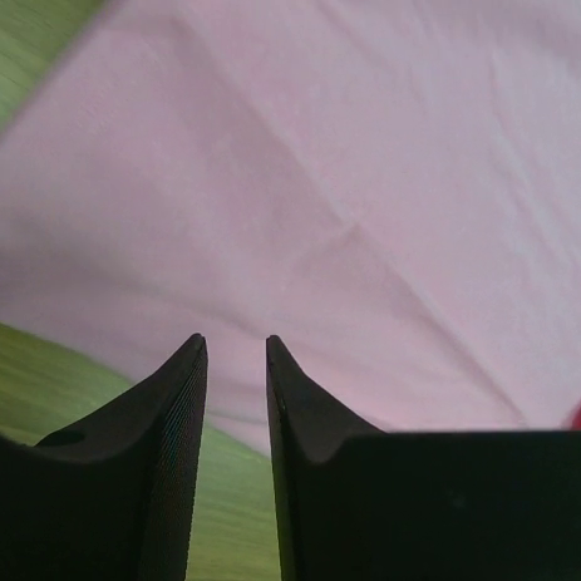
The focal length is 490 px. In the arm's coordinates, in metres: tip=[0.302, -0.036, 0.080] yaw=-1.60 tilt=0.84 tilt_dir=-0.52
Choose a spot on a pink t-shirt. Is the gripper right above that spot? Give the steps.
Pink t-shirt: at (351, 167)
Spot straight below the gripper: (167, 309)
Gap right in the picture ≈ 0.092 m
Gap up in the picture ≈ 0.061 m
Picture right, in the arm's axes = (cos(yaw), sin(yaw)) = (cos(-1.60), sin(-1.60)) = (-0.029, -1.000)
Picture up, in the arm's axes = (-sin(yaw), cos(yaw)) = (1.000, -0.029)
Move = gap right × picture right + gap up × picture up = 0.092 × (-0.029, -1.000) + 0.061 × (1.000, -0.029) = (0.058, -0.094) m
Goal = tip + move = (0.302, -0.036) + (0.058, -0.094) = (0.360, -0.130) m
Length of the move = √(0.058² + (-0.094)²) = 0.110 m
Lined up (within 0.02 m)? 0.110 ≥ 0.02, so no
